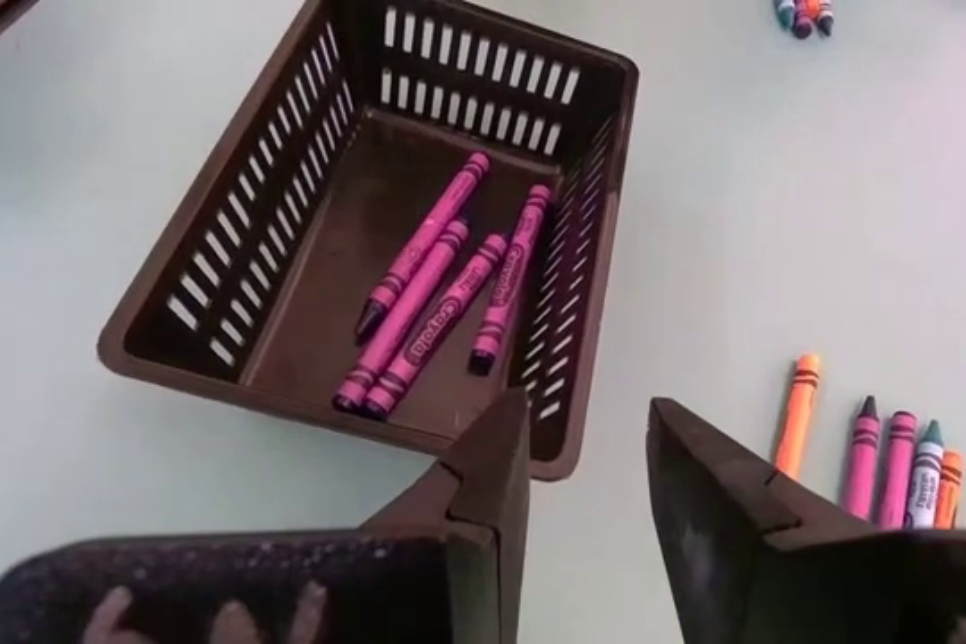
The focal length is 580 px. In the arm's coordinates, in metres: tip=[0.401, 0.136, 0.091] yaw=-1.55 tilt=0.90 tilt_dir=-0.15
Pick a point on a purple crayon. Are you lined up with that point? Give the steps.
Purple crayon: pixel (390, 287)
Spot straight below the gripper: (553, 473)
Error right in the image ≈ -0.049 m
Error up in the image ≈ 0.072 m
Image right, in the arm's axes = (cos(yaw), sin(yaw)) = (cos(-1.55), sin(-1.55)) = (0.021, -1.000)
Image up, in the arm's axes = (-sin(yaw), cos(yaw)) = (1.000, 0.021)
Move = error right · image right + error up · image up = -0.049 · (0.021, -1.000) + 0.072 · (1.000, 0.021) = (0.071, 0.051) m
Target = tip + move = (0.401, 0.136) + (0.071, 0.051) = (0.472, 0.187) m
Distance to move = √(0.071² + 0.051²) = 0.087 m
Lined up (within 0.02 m)? 0.087 ≥ 0.02, so no
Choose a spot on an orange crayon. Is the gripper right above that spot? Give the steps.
Orange crayon: pixel (807, 374)
Spot straight below the gripper: (553, 473)
Error right in the image ≈ 0.113 m
Error up in the image ≈ 0.058 m
Image right, in the arm's axes = (cos(yaw), sin(yaw)) = (cos(-1.55), sin(-1.55)) = (0.021, -1.000)
Image up, in the arm's axes = (-sin(yaw), cos(yaw)) = (1.000, 0.021)
Move = error right · image right + error up · image up = 0.113 · (0.021, -1.000) + 0.058 · (1.000, 0.021) = (0.060, -0.112) m
Target = tip + move = (0.401, 0.136) + (0.060, -0.112) = (0.461, 0.024) m
Distance to move = √(0.060² + (-0.112)²) = 0.127 m
Lined up (within 0.02 m)? 0.127 ≥ 0.02, so no
